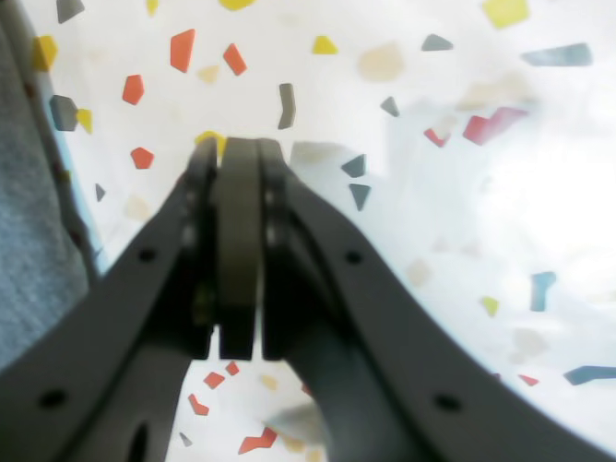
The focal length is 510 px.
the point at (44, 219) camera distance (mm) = 176
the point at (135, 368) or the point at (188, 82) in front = point at (135, 368)
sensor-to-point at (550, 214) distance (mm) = 159
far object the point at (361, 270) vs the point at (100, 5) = point at (100, 5)
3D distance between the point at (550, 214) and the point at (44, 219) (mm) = 169
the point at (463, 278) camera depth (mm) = 173
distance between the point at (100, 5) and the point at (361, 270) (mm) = 137
